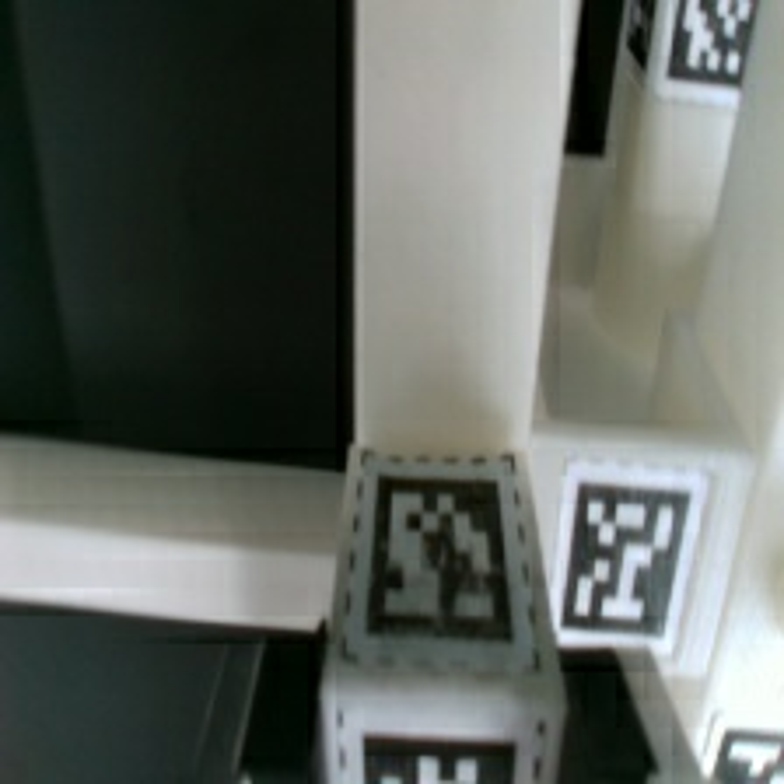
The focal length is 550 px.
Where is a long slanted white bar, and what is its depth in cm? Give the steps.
Pixel: (460, 103)
Edge pixels: (358, 227), (551, 227)
Span in pixels = 551 - 358 = 193 px
Physical span ~ 3.0 cm
Depth = focal length * physical span / span in pixels = 550 * 3.0 / 193 = 8.5 cm
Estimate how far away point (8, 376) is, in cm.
22.1
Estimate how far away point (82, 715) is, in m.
0.28
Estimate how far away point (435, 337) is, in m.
0.09
